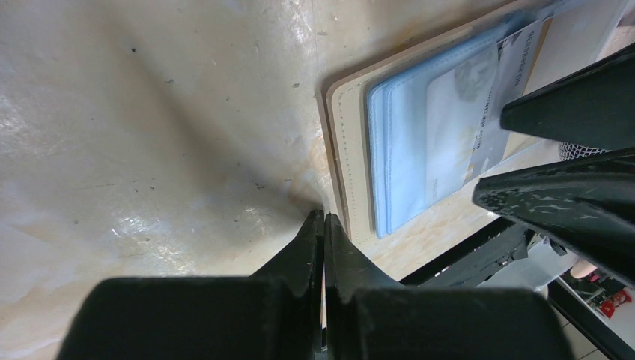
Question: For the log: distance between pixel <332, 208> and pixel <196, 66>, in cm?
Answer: about 9.0 cm

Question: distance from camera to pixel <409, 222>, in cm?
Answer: about 20.5 cm

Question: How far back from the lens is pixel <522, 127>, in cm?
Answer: about 14.6 cm

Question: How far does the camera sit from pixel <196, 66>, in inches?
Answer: about 3.2 in

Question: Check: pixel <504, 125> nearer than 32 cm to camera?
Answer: yes

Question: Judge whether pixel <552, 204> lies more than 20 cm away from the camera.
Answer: no

